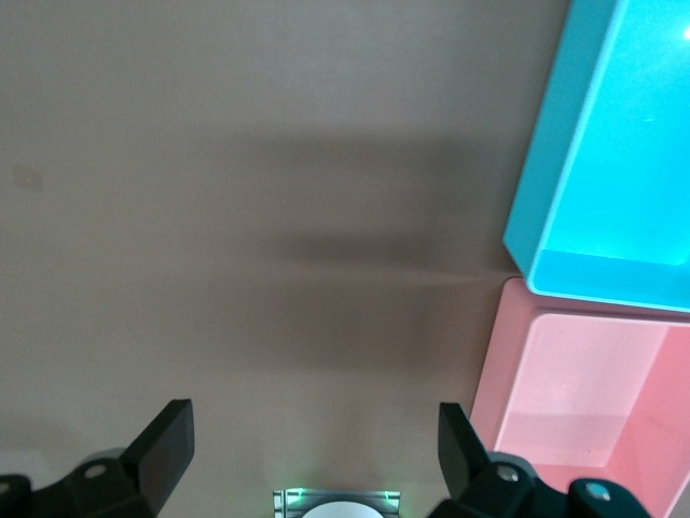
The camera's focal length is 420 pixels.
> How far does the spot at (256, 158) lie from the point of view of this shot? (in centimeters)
43.6 centimetres
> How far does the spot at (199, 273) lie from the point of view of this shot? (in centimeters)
48.7 centimetres
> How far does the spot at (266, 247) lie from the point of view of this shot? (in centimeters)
47.5 centimetres
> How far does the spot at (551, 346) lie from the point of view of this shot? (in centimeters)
52.8 centimetres
